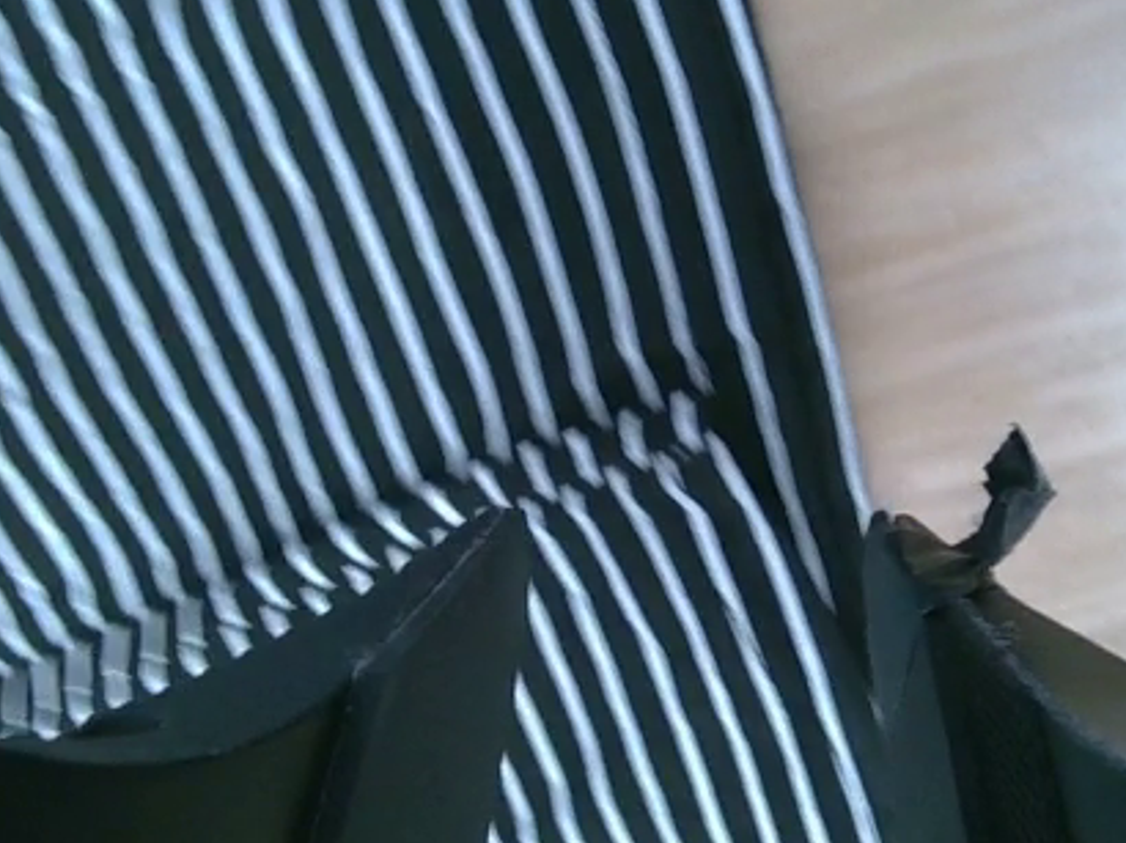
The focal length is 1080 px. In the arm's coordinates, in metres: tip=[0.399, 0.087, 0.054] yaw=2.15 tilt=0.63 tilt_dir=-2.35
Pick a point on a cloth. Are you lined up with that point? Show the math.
Cloth: at (308, 163)
Spot straight below the gripper: (729, 461)
Offset right in the image ≈ -0.072 m
Offset up in the image ≈ 0.049 m
Image right, in the arm's axes = (cos(yaw), sin(yaw)) = (cos(2.15), sin(2.15)) = (-0.547, 0.837)
Image up, in the arm's axes = (-sin(yaw), cos(yaw)) = (-0.837, -0.547)
Move = offset right * image right + offset up * image up = -0.072 * (-0.547, 0.837) + 0.049 * (-0.837, -0.547) = (-0.002, -0.087) m
Target = tip + move = (0.399, 0.087) + (-0.002, -0.087) = (0.397, 0.000) m
Length of the move = sqrt((-0.002)^2 + (-0.087)^2) = 0.087 m
Lined up (within 0.02 m)? 0.087 >= 0.02, so no
